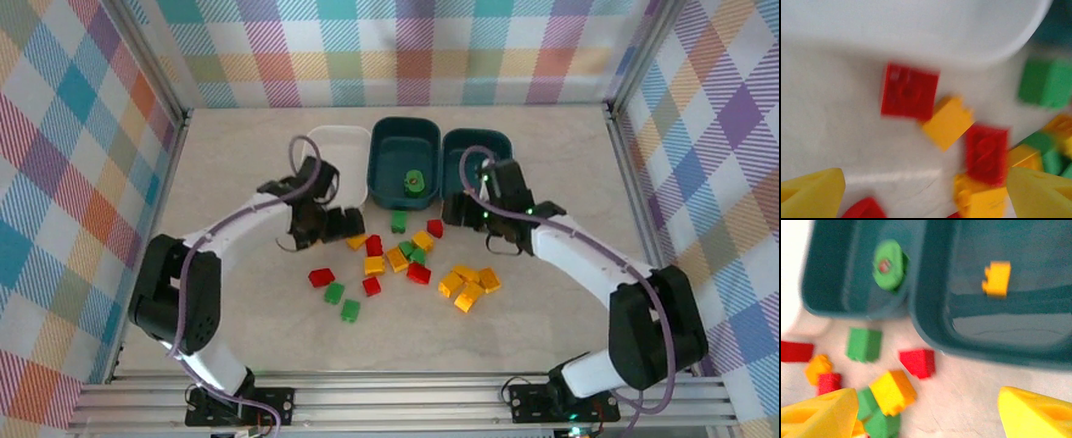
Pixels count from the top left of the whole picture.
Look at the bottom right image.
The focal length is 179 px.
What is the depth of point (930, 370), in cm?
19.7
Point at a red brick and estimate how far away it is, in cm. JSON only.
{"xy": [917, 362], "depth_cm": 18.9}
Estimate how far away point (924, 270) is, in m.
0.18
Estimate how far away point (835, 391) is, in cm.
8.5
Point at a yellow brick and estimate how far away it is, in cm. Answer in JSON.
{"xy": [996, 278], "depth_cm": 18.6}
